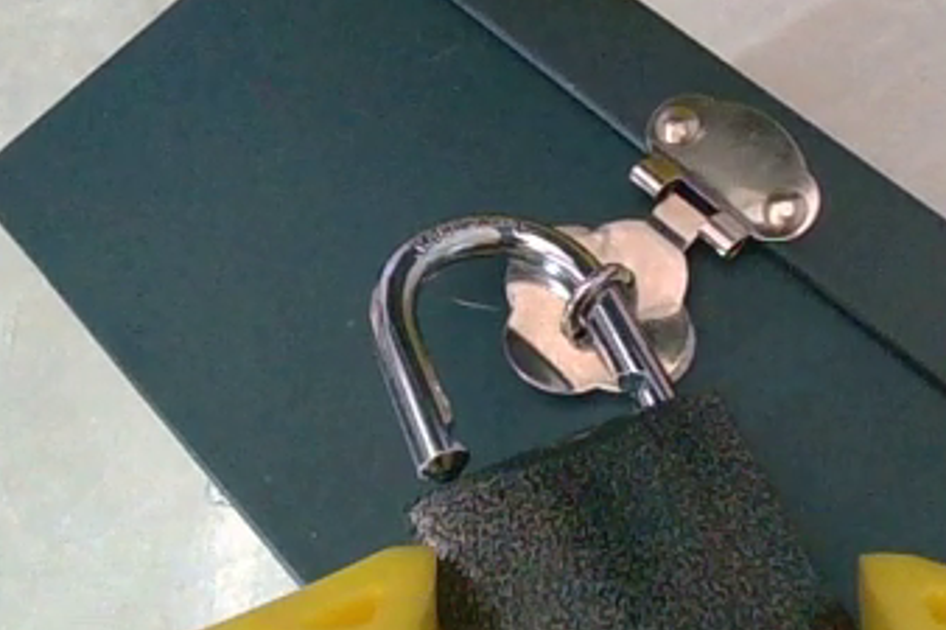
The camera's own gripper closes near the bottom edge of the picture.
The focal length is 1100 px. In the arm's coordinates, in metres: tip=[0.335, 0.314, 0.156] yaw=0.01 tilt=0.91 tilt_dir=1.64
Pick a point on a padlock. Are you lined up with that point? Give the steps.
Padlock: at (625, 606)
Going straight down, the gripper lands at: (656, 617)
Offset right in the image ≈ -0.002 m
Offset up in the image ≈ 0.000 m
Image right, in the arm's axes = (cos(yaw), sin(yaw)) = (cos(0.01), sin(0.01)) = (1.000, 0.010)
Image up, in the arm's axes = (-sin(yaw), cos(yaw)) = (-0.010, 1.000)
Move = offset right × image right + offset up × image up = -0.002 × (1.000, 0.010) + 0.000 × (-0.010, 1.000) = (-0.002, 0.000) m
Target = tip + move = (0.335, 0.314) + (-0.002, 0.000) = (0.333, 0.314) m
Distance to move = √((-0.002)² + 0.000²) = 0.002 m
Lined up (within 0.02 m)? 0.002 < 0.02, so yes
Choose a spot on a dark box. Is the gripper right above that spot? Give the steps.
Dark box: at (261, 172)
Going straight down, the gripper lands at: (656, 617)
Offset right in the image ≈ -0.051 m
Offset up in the image ≈ 0.057 m
Image right, in the arm's axes = (cos(yaw), sin(yaw)) = (cos(0.01), sin(0.01)) = (1.000, 0.010)
Image up, in the arm's axes = (-sin(yaw), cos(yaw)) = (-0.010, 1.000)
Move = offset right × image right + offset up × image up = -0.051 × (1.000, 0.010) + 0.057 × (-0.010, 1.000) = (-0.052, 0.056) m
Target = tip + move = (0.335, 0.314) + (-0.052, 0.056) = (0.283, 0.370) m
Distance to move = √((-0.052)² + 0.056²) = 0.076 m
Lined up (within 0.02 m)? 0.076 ≥ 0.02, so no
